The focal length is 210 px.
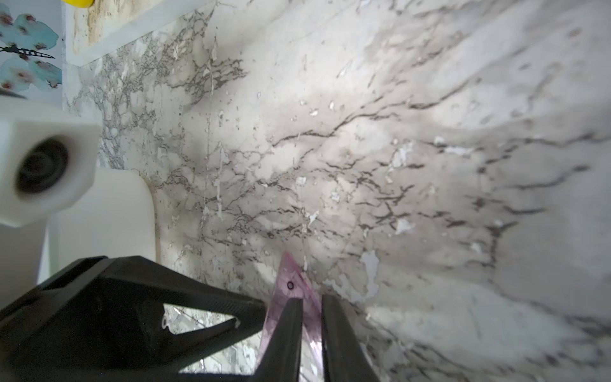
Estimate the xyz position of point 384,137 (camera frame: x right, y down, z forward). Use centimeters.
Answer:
(3.0, -1.9, 8.4)

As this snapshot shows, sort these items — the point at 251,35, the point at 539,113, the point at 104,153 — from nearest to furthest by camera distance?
1. the point at 539,113
2. the point at 251,35
3. the point at 104,153

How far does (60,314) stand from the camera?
3.01 inches

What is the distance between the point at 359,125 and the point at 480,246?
58mm

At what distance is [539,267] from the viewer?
6.1 centimetres

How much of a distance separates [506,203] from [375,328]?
2.49 inches

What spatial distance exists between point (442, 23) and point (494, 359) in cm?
10.3

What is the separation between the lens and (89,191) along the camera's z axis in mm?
154

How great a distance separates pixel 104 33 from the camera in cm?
22.1

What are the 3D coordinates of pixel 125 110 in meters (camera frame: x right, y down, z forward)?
(-0.198, -0.080, 0.233)

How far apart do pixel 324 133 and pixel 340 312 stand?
0.070 meters

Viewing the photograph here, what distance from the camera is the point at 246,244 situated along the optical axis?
0.427ft

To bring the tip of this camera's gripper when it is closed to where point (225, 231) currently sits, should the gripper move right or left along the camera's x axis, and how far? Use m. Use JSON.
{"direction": "left", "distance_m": 0.054}

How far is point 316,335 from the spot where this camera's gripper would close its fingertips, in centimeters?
1.7

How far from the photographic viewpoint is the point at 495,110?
6.5 centimetres

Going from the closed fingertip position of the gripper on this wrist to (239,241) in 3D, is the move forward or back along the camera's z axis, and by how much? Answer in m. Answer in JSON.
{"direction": "forward", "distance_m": 0.039}

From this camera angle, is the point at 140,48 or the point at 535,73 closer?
the point at 535,73

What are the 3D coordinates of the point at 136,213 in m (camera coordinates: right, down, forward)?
(-0.142, 0.018, 0.178)

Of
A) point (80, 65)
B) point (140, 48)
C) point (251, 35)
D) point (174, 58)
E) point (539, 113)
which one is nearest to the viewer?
point (539, 113)

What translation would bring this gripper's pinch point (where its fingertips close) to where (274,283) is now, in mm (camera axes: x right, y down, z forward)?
(-18, -3, 22)

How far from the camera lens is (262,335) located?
121 mm

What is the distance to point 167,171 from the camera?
0.603 ft

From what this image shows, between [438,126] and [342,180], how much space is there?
40mm

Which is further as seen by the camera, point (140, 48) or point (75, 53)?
point (75, 53)

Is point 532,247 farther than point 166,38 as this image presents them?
No

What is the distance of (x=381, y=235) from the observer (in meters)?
0.085

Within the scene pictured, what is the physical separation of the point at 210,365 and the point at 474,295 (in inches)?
6.84
